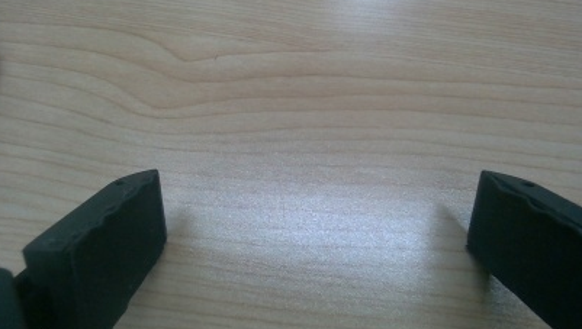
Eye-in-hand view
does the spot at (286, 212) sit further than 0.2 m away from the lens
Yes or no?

no

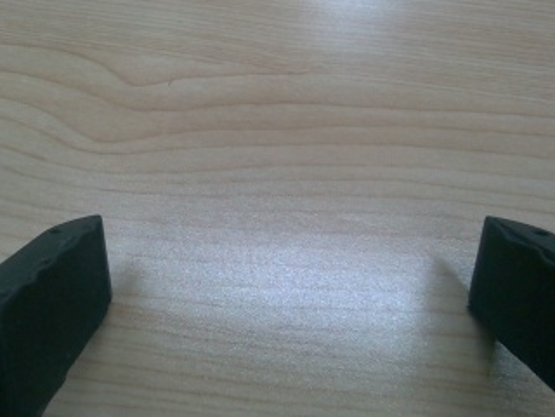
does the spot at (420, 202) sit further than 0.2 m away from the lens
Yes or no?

no

